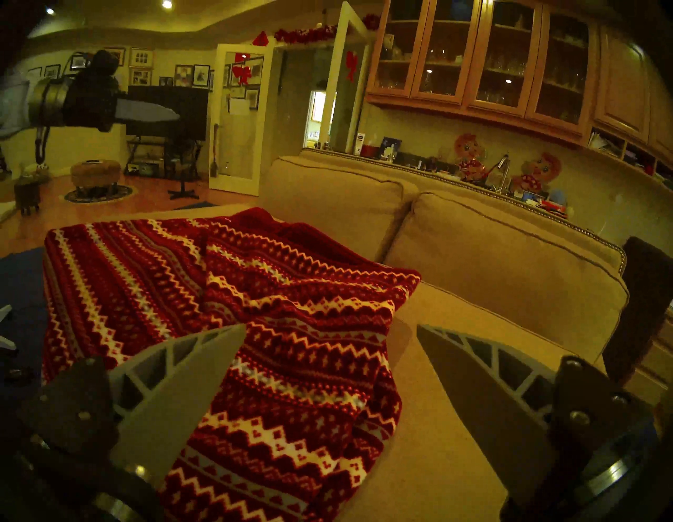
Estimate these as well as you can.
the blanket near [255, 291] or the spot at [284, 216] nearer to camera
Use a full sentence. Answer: Of the blanket near [255, 291] and the spot at [284, 216], the one in front from the camera's view is the blanket near [255, 291].
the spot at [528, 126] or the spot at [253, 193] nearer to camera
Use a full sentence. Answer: Of the spot at [528, 126] and the spot at [253, 193], the one in front from the camera's view is the spot at [528, 126].
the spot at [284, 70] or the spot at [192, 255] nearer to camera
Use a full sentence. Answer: Of the spot at [284, 70] and the spot at [192, 255], the one in front from the camera's view is the spot at [192, 255].
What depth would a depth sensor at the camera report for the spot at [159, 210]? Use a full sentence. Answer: Measured from the camera, the spot at [159, 210] is 2.67 metres away.
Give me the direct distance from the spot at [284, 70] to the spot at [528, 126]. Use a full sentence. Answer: From the spot at [284, 70] to the spot at [528, 126] it is 3.15 metres.
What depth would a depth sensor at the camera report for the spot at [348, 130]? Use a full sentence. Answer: The z-distance from the camera to the spot at [348, 130] is 2.49 metres.
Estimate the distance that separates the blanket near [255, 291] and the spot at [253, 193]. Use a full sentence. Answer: A string stretched from the blanket near [255, 291] to the spot at [253, 193] would measure 3.69 metres.
